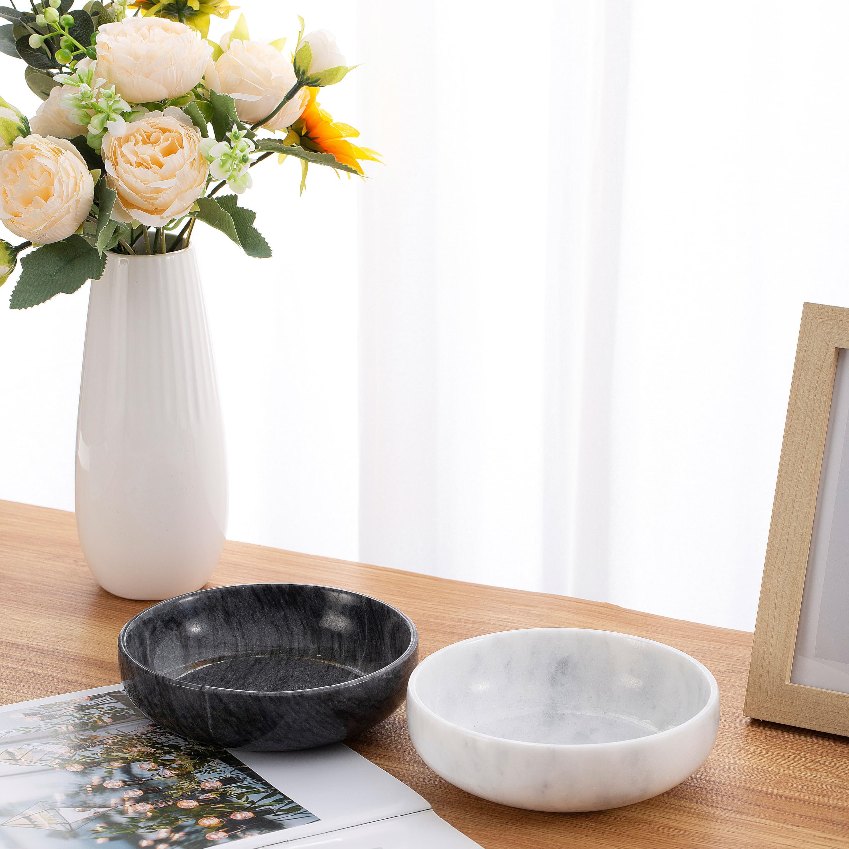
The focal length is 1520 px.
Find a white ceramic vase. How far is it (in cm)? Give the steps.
Position in the image: (150, 431)
Endpoints: (148, 258), (153, 597)
Size in pixels = √((153 - 148)² + (597 - 258)²) = 339 px
Actual size ≈ 20.1 cm
Depth = focal length × actual size / size in pixels = 1520 × 20.1 / 339 = 90.1 cm
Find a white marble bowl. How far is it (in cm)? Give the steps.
Position in the image: (562, 717)
Endpoints: (407, 715), (717, 720)
Size in pixels = √((717 - 407)² + (720 - 715)²) = 310 px
Actual size ≈ 15.4 cm
Depth = focal length × actual size / size in pixels = 1520 × 15.4 / 310 = 75.5 cm
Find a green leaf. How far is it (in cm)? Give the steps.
Position in the image: (303, 154)
Endpoints: (256, 141), (358, 171)
Size in pixels = √((358 - 256)² + (171 - 141)²) = 106 px
Actual size ≈ 6.0 cm
Depth = focal length × actual size / size in pixels = 1520 × 6.0 / 106 = 86.0 cm
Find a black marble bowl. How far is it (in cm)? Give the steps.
Position in the image: (268, 665)
Endpoints: (120, 667), (416, 660)
Size in pixels = √((416 - 120)² + (667 - 660)²) = 296 px
Actual size ≈ 15.8 cm
Depth = focal length × actual size / size in pixels = 1520 × 15.8 / 296 = 81.1 cm
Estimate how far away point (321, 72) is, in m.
0.84
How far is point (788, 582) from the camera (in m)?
0.77
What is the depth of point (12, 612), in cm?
91.8
